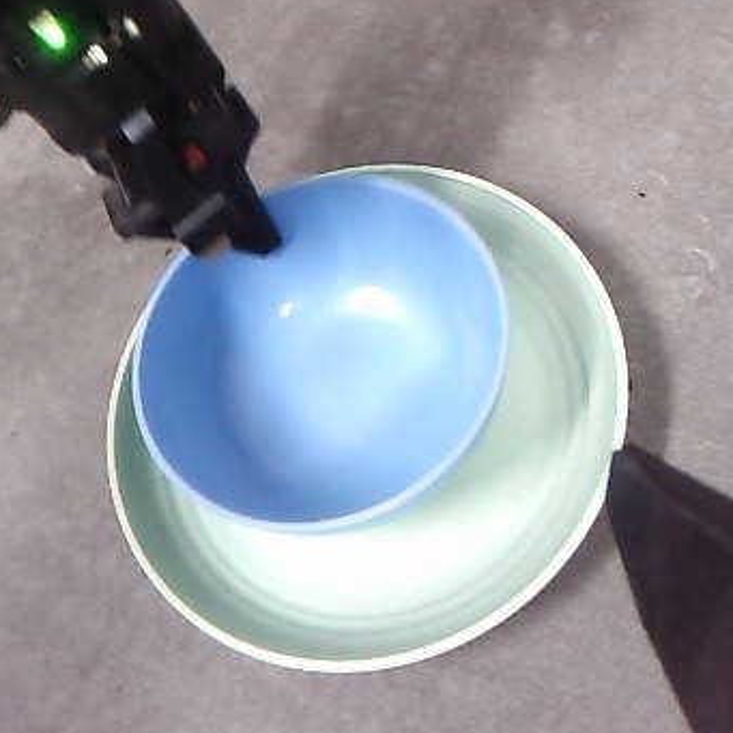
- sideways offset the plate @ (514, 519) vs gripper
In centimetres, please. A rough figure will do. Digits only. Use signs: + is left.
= -9
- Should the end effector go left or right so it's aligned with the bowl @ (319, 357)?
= right
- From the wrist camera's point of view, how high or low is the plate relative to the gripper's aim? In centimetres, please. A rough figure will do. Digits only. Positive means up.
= -14
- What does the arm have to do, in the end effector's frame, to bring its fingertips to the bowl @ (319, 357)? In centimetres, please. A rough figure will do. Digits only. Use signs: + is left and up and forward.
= -3, -11, 24
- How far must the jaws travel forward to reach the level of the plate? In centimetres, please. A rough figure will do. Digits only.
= 18
